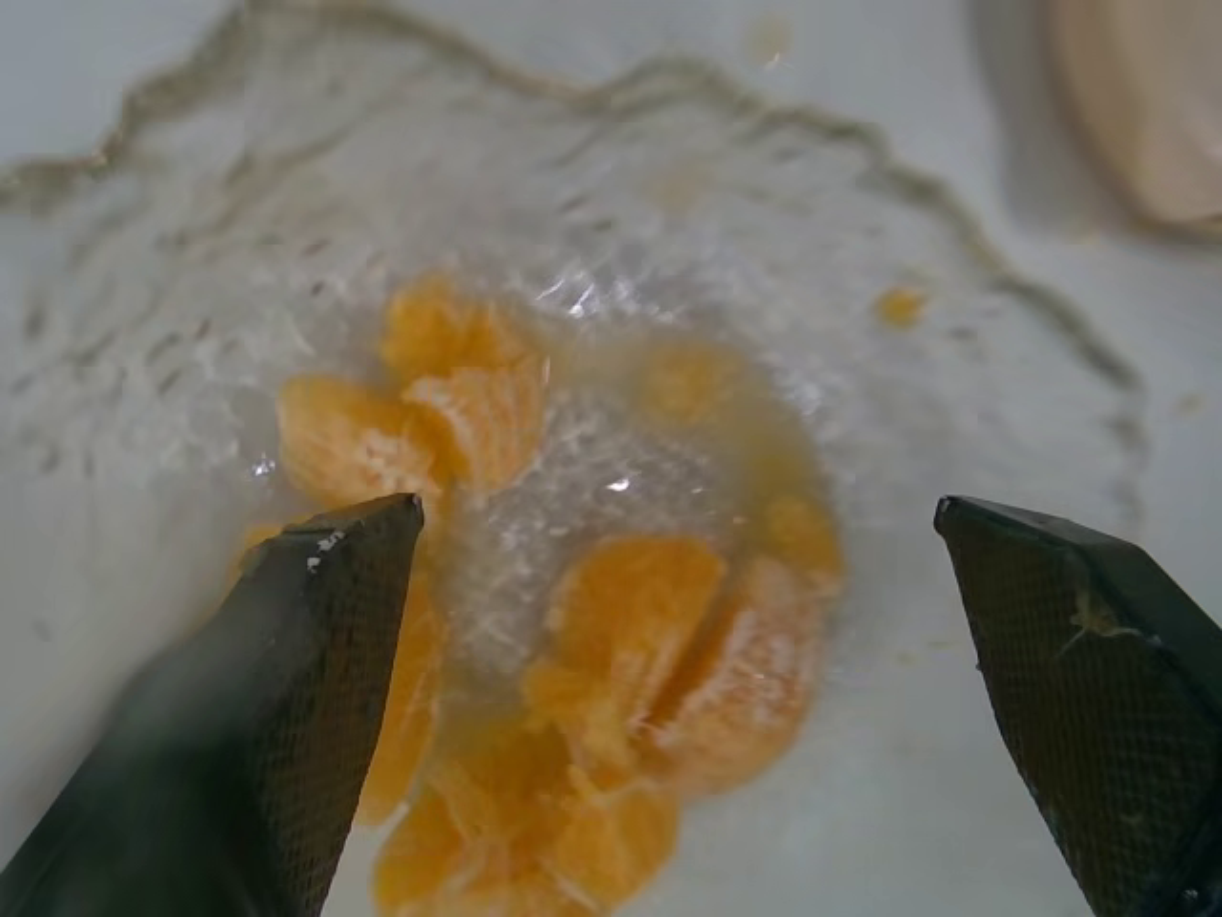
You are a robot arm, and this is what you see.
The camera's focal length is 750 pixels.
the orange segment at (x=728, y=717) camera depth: 6 inches
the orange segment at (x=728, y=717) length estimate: 2 inches
